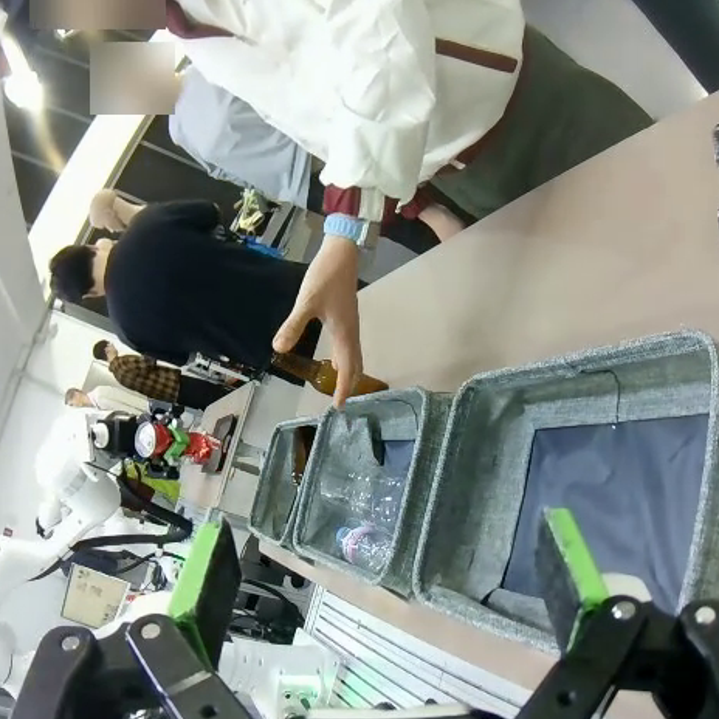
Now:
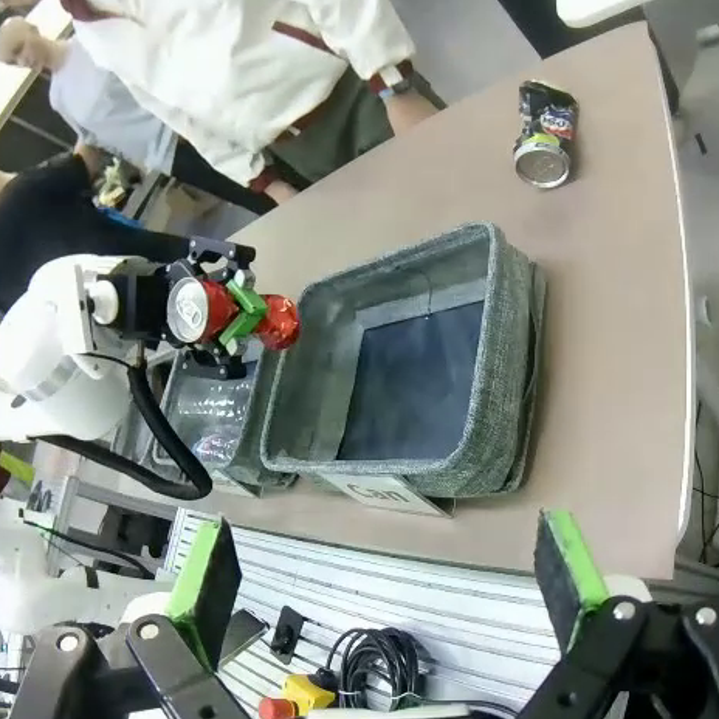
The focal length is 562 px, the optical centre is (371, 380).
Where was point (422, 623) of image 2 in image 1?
out of view
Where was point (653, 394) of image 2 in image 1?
out of view
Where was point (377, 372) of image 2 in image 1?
[551, 487]
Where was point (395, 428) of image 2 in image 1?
hidden
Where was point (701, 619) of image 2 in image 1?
on the gripper
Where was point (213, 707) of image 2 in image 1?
on the gripper
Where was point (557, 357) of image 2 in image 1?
out of view
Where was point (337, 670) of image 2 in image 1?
out of view
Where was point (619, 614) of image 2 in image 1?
on the gripper
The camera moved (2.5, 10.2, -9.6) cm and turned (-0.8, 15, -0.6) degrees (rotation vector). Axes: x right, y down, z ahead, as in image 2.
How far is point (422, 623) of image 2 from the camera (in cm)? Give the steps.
In image 1: out of view, so can't triangulate
Estimated depth ≈ 63.7 cm
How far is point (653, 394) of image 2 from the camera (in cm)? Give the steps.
In image 1: out of view, so can't triangulate
Estimated depth ≈ 38.8 cm
